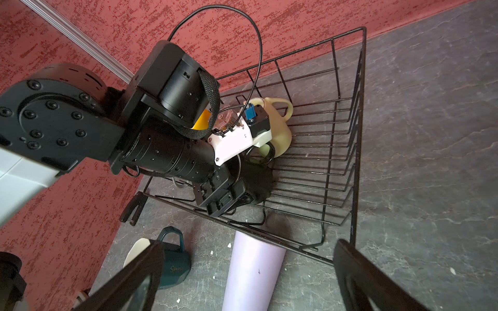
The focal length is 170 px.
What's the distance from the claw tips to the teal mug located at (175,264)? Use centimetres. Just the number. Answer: 34.1
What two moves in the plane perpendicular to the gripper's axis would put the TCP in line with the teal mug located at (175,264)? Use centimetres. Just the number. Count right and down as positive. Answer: -14.6, 26.4
